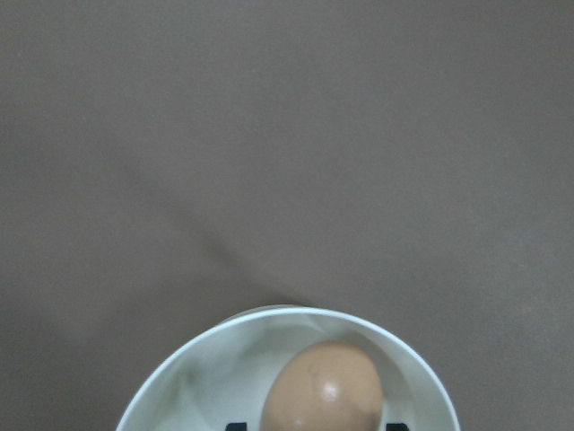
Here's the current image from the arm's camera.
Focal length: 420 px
I want to know how far the egg located at (x=325, y=386) is from the camera.
[a] 7.3 cm [b] 14.5 cm
-> b
In this picture, how far from the camera is the point at (x=511, y=132)?
[a] 18.6 cm [b] 9.2 cm [c] 4.6 cm [d] 2.3 cm
-> a
what's the real distance the egg located at (x=325, y=386) to the point at (x=134, y=118)
[a] 1.5 cm [b] 6.1 cm [c] 3.0 cm [d] 12.5 cm
-> d
Give me the range from the camera to the point at (x=549, y=409).
[a] 40.1 cm [b] 28.1 cm [c] 57.1 cm [d] 19.7 cm
-> d
Checking: how far is the point at (x=511, y=132) from the point at (x=323, y=276)?
[a] 10.6 cm [b] 15.3 cm
-> a
Let me know whether the point at (x=238, y=370) is farther from the camera than 30 cm.
[a] Yes [b] No
-> b
Quick one: depth of the point at (x=78, y=58)?
[a] 16.2 cm [b] 4.0 cm [c] 10.1 cm [d] 6.3 cm
-> a
What's the depth to the point at (x=134, y=118)?
[a] 1.8 cm [b] 7.9 cm [c] 16.6 cm [d] 3.8 cm
-> c
